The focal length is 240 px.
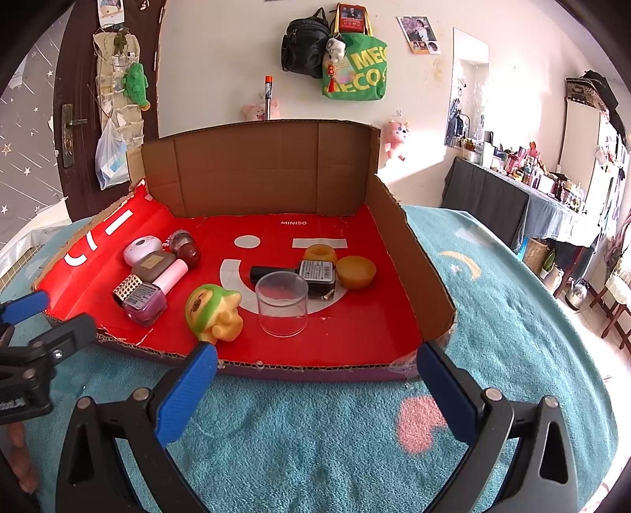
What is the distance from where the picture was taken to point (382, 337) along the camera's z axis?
17.4 centimetres

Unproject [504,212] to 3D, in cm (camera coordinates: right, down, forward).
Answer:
(91.4, -29.7, 88.2)

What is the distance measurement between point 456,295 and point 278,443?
217mm

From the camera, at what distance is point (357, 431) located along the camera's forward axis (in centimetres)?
12.3

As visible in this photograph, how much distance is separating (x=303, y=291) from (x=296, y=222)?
0.179m

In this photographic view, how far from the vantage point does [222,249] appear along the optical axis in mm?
270

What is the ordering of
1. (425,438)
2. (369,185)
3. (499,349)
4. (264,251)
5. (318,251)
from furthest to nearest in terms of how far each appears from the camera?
(369,185) > (264,251) > (318,251) > (499,349) > (425,438)

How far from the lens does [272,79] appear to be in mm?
959

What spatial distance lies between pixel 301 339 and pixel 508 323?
0.211 meters

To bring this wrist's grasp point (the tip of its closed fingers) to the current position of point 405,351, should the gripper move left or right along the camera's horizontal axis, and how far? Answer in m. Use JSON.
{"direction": "right", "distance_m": 0.061}

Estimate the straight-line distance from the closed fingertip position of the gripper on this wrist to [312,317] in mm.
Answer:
66

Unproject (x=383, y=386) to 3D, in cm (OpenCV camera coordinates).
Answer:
(4.6, 7.7, 14.9)

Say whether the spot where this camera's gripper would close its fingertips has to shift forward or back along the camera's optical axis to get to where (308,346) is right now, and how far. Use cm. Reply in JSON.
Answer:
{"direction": "forward", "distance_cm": 4.2}

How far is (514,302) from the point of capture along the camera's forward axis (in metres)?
0.217

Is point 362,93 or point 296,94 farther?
point 296,94

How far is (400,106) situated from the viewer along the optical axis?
1070mm

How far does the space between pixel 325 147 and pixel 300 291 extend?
21.2cm

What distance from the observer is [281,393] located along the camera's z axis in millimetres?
143

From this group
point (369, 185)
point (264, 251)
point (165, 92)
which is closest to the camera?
point (264, 251)

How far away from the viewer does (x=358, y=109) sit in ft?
3.566

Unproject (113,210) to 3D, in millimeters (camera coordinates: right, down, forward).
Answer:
(-281, -88, 238)

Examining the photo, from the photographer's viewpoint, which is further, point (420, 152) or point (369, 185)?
point (420, 152)

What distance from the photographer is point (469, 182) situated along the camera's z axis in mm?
1122

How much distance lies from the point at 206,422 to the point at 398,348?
14.0cm

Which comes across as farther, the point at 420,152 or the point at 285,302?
the point at 420,152

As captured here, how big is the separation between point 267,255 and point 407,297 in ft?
0.514

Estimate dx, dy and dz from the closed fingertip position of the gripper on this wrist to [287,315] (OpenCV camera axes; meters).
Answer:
(-0.022, -0.007, 0.040)
